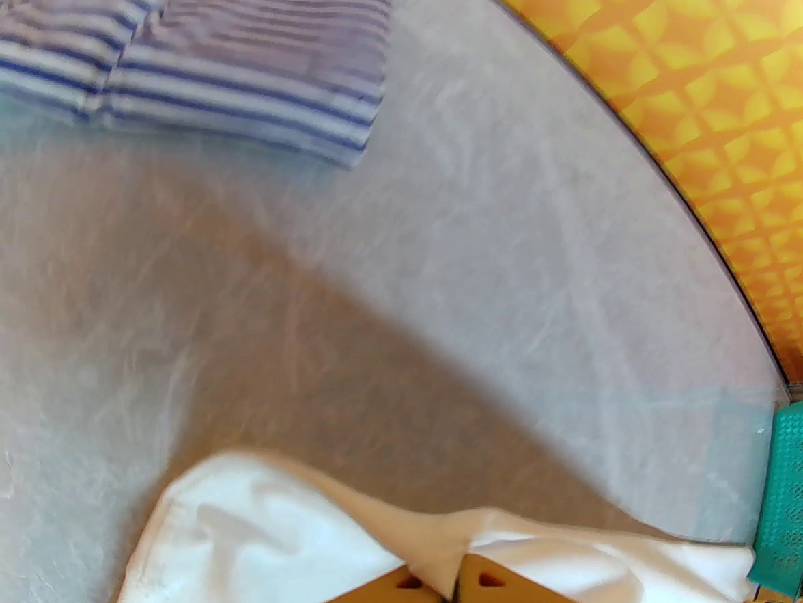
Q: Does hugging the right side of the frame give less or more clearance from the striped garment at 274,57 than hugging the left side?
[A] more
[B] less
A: A
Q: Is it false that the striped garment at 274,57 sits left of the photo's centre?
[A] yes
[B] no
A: B
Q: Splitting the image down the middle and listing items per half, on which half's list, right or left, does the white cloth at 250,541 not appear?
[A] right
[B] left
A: A
